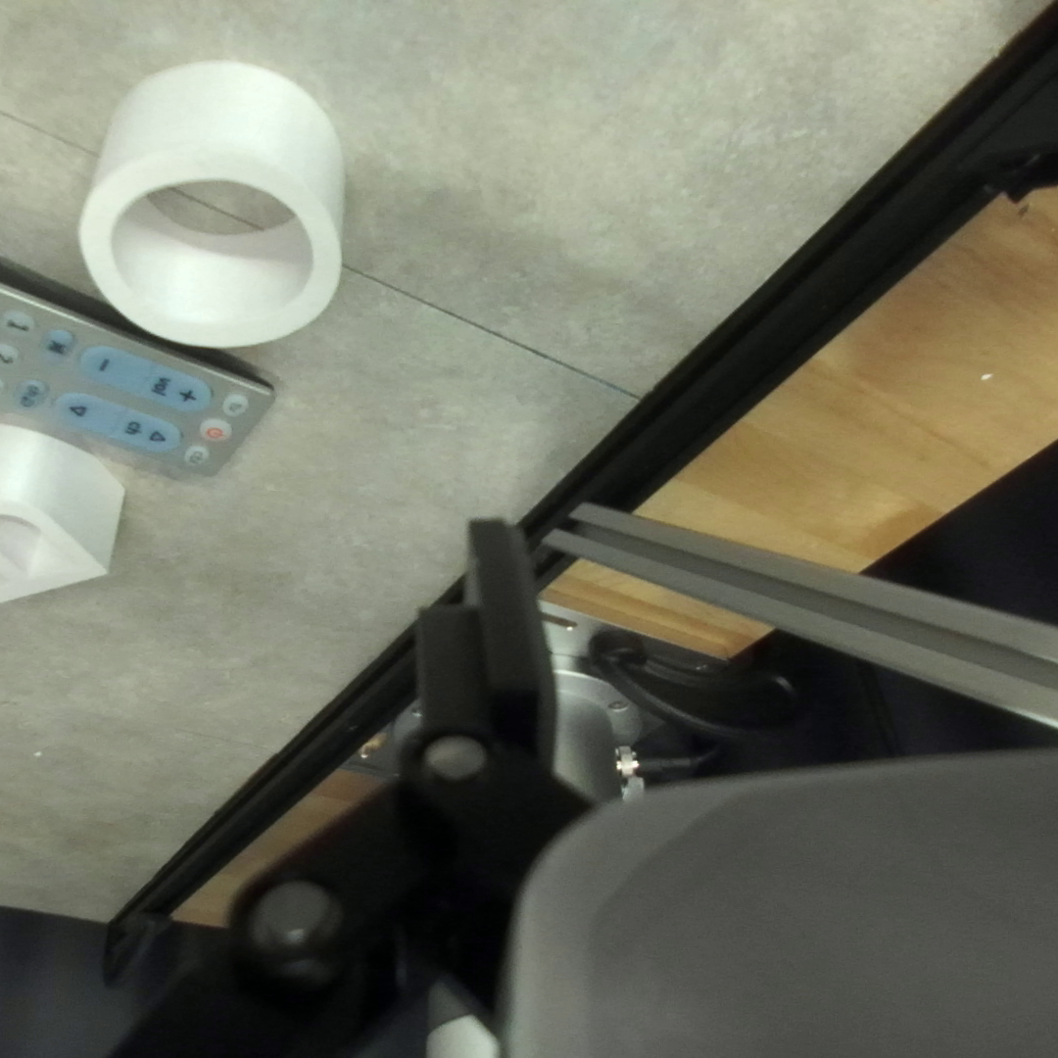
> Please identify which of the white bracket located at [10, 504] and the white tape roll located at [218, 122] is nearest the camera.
white tape roll
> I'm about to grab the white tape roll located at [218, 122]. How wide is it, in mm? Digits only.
61
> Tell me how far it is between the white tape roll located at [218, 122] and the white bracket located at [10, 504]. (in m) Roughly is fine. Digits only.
0.15
